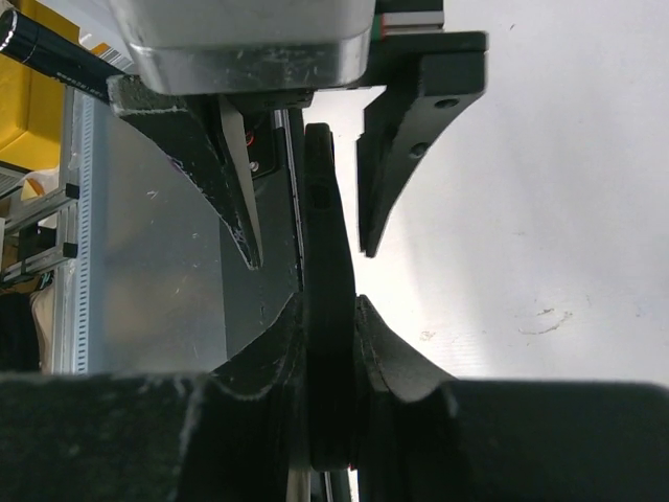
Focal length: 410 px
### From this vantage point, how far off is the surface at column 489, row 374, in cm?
Close to 38.8 cm.

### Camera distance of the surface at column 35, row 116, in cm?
Around 200.5 cm.

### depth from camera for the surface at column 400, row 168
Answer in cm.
It's 16.2 cm away.

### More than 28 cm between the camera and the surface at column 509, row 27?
Yes.

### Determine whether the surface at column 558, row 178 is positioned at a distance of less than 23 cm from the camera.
No.

